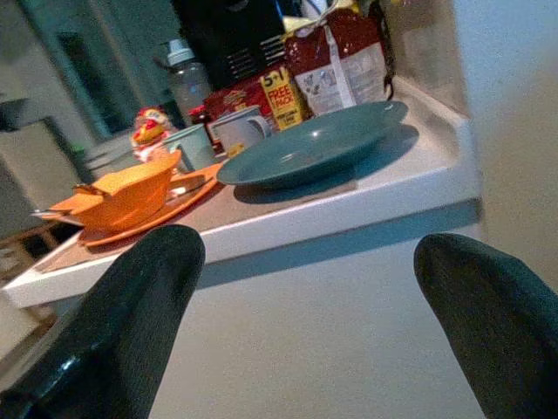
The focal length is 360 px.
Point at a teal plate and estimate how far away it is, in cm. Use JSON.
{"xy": [326, 144], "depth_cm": 46.8}
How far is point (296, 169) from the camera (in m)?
0.335
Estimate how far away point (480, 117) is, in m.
0.266
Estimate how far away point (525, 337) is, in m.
0.060
